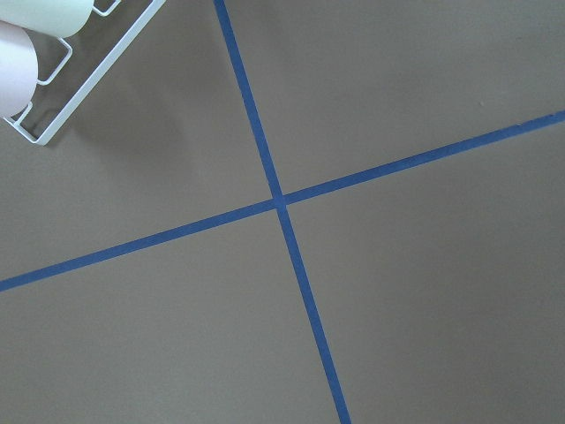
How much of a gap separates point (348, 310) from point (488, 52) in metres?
0.270

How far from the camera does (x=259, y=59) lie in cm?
38.3

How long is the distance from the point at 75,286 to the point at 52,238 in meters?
0.052

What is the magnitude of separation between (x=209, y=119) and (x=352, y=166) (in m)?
0.141

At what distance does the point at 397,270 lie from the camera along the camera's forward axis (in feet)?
1.248

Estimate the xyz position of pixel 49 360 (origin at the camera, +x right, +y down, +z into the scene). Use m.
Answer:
(-0.225, 0.141, 0.394)

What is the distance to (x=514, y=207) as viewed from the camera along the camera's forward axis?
0.376 m

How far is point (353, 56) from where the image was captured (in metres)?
0.380

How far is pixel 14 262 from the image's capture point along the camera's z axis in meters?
0.395

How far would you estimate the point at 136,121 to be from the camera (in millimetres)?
388

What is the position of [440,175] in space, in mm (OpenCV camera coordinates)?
(145, -36, 378)

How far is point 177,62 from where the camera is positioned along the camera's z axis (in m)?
0.386

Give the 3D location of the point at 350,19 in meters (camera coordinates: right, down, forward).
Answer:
(0.062, -0.180, 0.380)

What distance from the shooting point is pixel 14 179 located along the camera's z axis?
394mm

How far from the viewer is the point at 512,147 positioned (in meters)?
0.375

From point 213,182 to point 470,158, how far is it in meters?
0.239

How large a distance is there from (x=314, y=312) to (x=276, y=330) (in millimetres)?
40

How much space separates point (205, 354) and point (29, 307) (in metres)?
0.176
